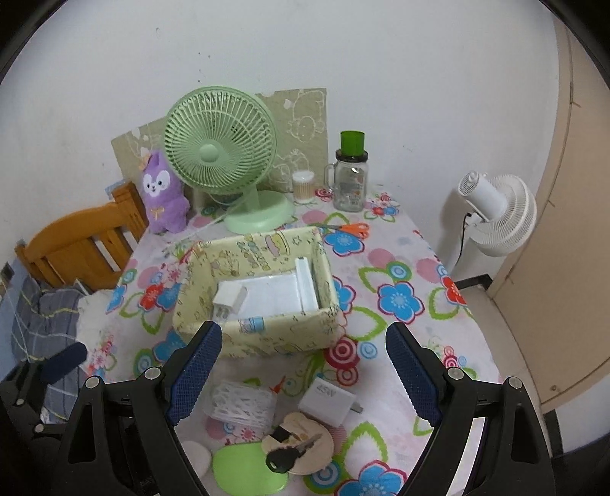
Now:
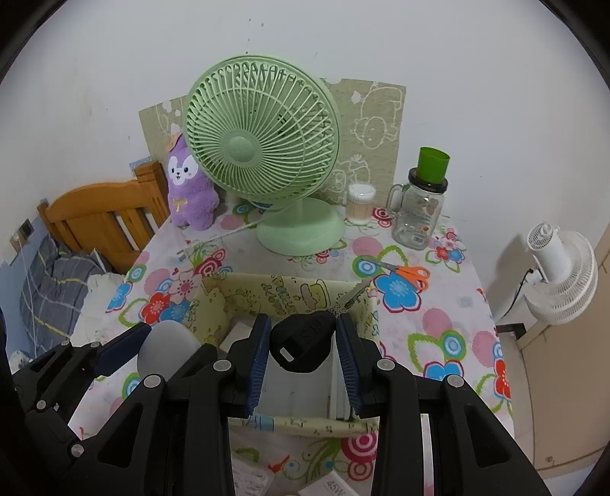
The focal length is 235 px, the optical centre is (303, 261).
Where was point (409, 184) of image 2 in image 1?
[337, 162]
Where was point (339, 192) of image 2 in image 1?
[286, 182]
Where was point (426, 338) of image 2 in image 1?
[374, 269]
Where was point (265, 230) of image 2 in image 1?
[230, 220]
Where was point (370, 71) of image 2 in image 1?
[296, 81]
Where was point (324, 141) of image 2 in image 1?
[265, 139]
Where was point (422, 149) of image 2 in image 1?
[342, 133]
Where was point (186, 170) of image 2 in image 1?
[160, 183]
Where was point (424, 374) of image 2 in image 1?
[378, 294]
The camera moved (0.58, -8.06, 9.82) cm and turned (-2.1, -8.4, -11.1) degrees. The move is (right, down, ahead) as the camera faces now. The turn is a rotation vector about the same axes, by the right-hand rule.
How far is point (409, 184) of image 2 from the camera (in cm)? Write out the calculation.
Same point in image 1: (337, 162)
Lens distortion: too large to triangulate
Depth by eye ≈ 35.8 cm
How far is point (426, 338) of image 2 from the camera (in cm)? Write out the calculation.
Same point in image 1: (374, 269)
Lens distortion: too large to triangulate
Depth by eye ≈ 29.1 cm
